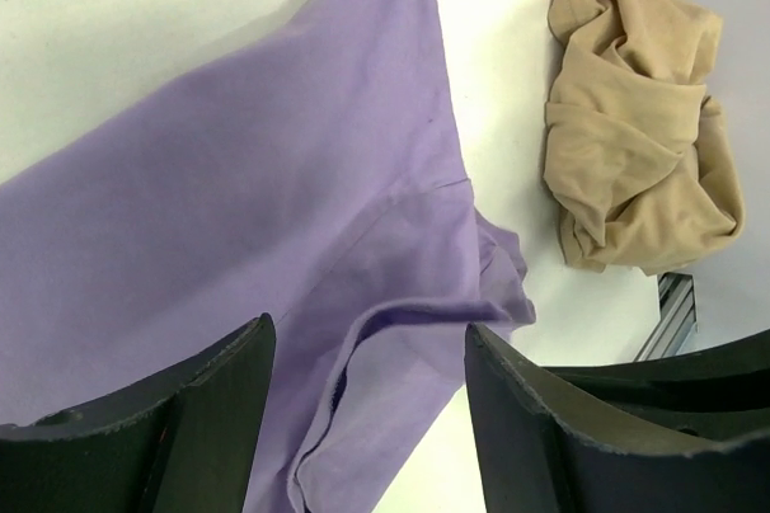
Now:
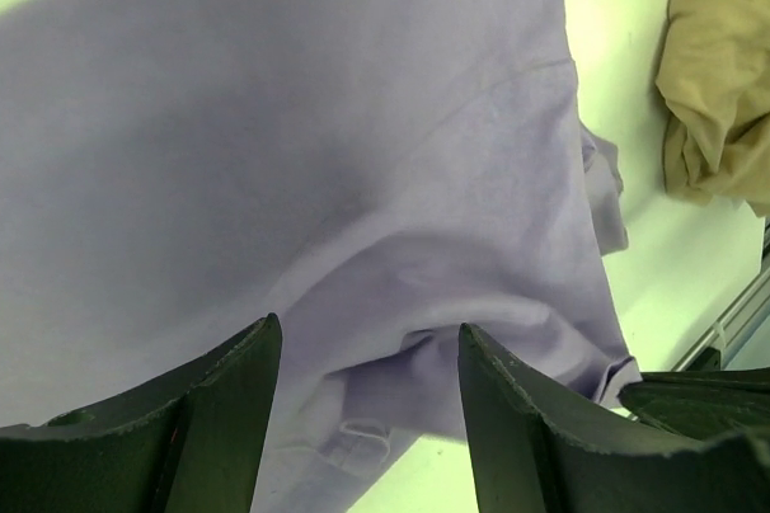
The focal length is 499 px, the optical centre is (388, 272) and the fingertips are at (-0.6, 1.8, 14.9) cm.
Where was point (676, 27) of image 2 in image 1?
[553, 133]
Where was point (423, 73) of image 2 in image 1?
[342, 199]
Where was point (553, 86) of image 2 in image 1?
[452, 202]
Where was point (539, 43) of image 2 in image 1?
[439, 168]
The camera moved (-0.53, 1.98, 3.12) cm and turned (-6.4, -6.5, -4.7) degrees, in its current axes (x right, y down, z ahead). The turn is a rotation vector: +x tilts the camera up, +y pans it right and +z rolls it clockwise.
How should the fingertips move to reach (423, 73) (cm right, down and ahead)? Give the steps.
Match in image 1: (342, 199)
Lens distortion: small
Without the rotation = (342, 199) rotated by (6.4, 6.5, 4.7) degrees = (407, 140)
Disparity in y = 140 - 73 = 67 px
Pixels from centre = 140 - 272 = -132 px
Depth = (focal length * move down - pixels from centre * move ahead) / disparity = (499 * 1.98 - (-132) * 3.12) / 67 = (988.02 - (-411.84)) / 67 = 1399.86 / 67 = 20.9 cm
Right of the camera = (x - centre x) * depth / focal length = (423 - 388) * 20.9 / 499 = 1.5 cm
Down from the camera = (y - centre y) * depth / focal length = (73 - 272) * 20.9 / 499 = -8.3 cm
From the fingertips = (right, down, depth) - fingertips = (1.5, -8.3, 20.9) - (-0.6, 1.8, 14.9) = (2.1, -10.1, 6.0) cm
Between the fingers? no
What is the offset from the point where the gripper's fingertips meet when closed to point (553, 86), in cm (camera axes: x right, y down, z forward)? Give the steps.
Match in image 1: (452, 202)
Lens distortion: small
Without the rotation = (452, 202) rotated by (6.4, 6.5, 4.7) degrees = (521, 150)
Disparity in y = 150 - 86 = 64 px
Pixels from centre = 150 - 272 = -122 px
Depth = (focal length * move down - pixels from centre * move ahead) / disparity = (499 * 1.98 - (-122) * 3.12) / 64 = (988.02 - (-380.64)) / 64 = 1368.66 / 64 = 21.4 cm
Right of the camera = (x - centre x) * depth / focal length = (553 - 388) * 21.4 / 499 = 7.1 cm
Down from the camera = (y - centre y) * depth / focal length = (86 - 272) * 21.4 / 499 = -8.0 cm
From the fingertips = (right, down, depth) - fingertips = (7.1, -8.0, 21.4) - (-0.6, 1.8, 14.9) = (7.7, -9.8, 6.5) cm
Between the fingers? no
